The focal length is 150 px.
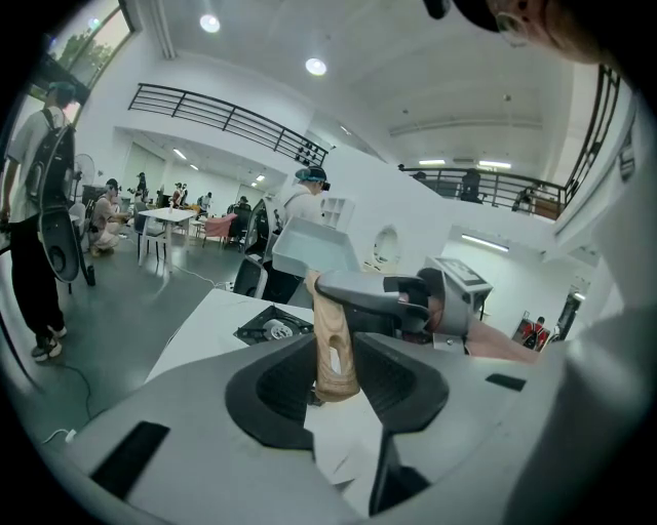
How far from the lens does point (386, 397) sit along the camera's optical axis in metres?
0.070

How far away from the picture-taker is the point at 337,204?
3.178m

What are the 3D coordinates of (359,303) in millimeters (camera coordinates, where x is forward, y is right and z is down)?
(128, 25, 37)

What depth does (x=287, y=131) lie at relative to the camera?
11.375 feet

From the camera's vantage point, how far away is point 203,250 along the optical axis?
267.3cm

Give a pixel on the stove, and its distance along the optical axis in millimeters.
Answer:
(269, 327), 443 millimeters

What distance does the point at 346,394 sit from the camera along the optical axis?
0.304 feet

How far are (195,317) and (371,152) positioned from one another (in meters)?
6.635

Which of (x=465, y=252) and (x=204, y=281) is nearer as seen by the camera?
(x=204, y=281)

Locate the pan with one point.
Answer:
(309, 247)

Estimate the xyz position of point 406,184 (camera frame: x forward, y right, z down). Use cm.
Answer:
(218.9, 119.7, -122.1)

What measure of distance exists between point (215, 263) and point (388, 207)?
317.8 centimetres

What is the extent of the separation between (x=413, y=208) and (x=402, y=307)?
2.413 meters

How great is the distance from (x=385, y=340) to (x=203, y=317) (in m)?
0.628

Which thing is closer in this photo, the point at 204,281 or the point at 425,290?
the point at 425,290

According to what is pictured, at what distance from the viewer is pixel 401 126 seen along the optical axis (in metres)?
3.992

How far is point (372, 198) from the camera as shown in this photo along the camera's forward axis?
8.738 feet

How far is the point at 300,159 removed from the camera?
13.172 feet

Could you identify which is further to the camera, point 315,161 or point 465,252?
point 315,161
